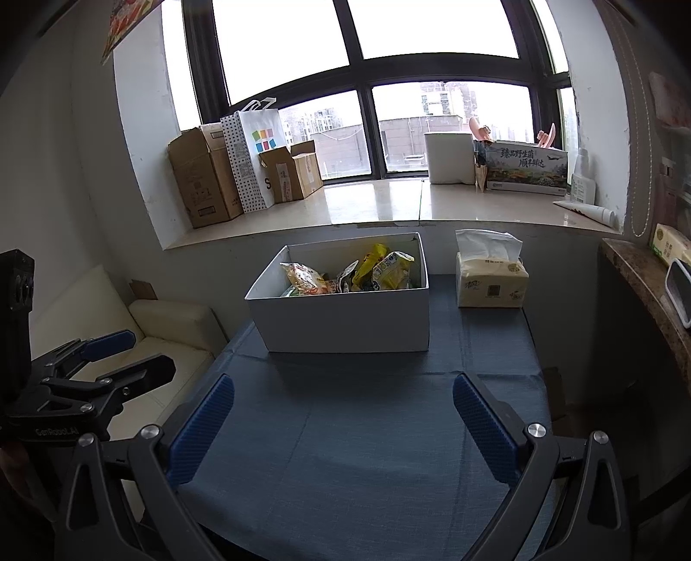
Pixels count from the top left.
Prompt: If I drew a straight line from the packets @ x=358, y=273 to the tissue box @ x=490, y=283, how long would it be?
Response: It comes to 0.242 m.

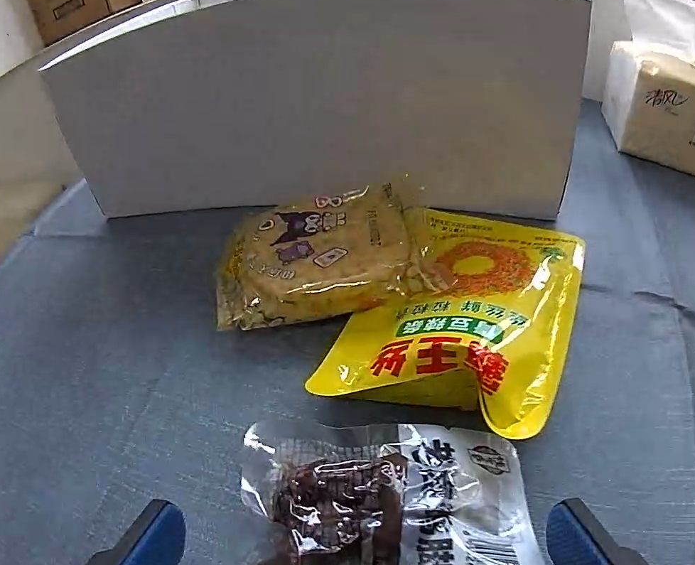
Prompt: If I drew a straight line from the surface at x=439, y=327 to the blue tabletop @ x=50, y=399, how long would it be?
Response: It comes to 0.177 m.

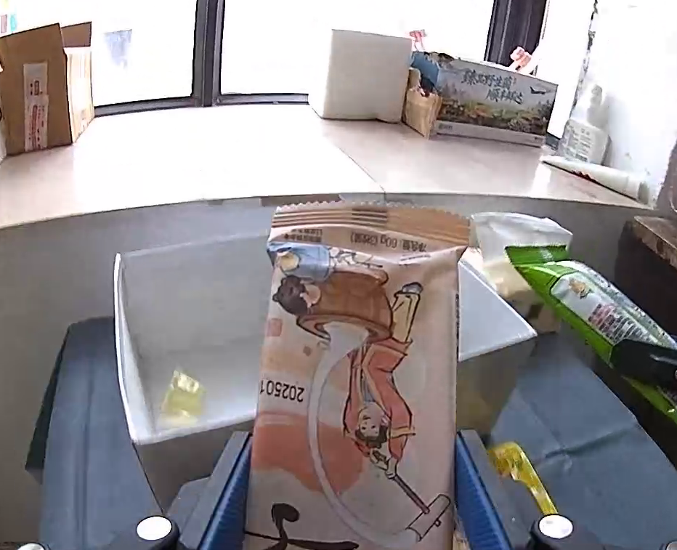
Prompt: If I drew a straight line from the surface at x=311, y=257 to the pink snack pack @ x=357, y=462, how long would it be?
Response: It comes to 0.060 m.

